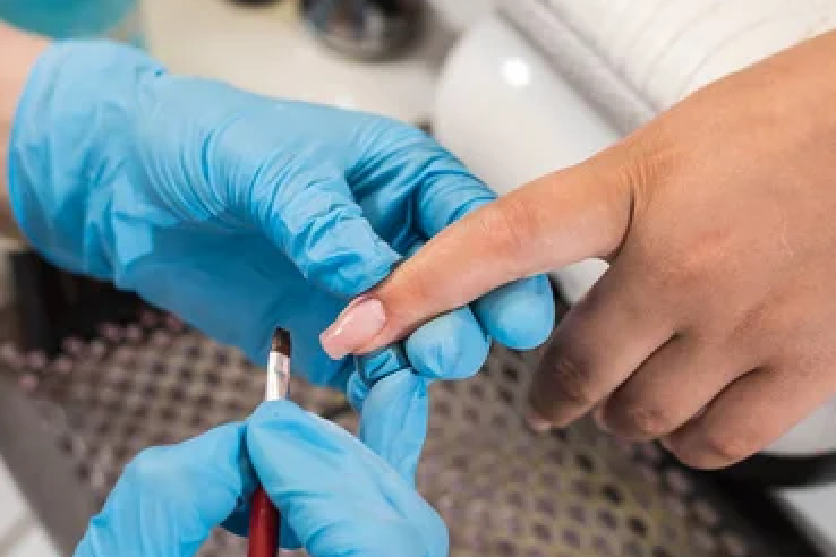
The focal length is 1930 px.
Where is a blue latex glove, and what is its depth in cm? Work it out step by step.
Location: (245, 204)
Opposite edges: (14, 123), (549, 313)
Span in pixels = √((549 - 14)² + (313 - 123)²) = 568 px
Real span ≈ 16.5 cm
Depth = focal length × real span / span in pixels = 1930 × 16.5 / 568 = 56.1 cm
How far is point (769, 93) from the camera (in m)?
0.49
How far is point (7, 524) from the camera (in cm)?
58.1
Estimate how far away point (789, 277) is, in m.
0.49
